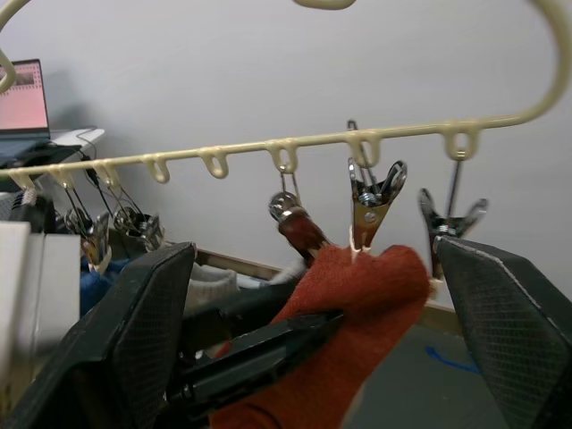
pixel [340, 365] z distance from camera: 15 centimeters
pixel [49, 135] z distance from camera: 97 centimeters
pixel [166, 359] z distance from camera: 8 centimeters
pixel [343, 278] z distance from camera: 14 centimeters
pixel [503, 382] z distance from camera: 7 centimeters
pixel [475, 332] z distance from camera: 8 centimeters
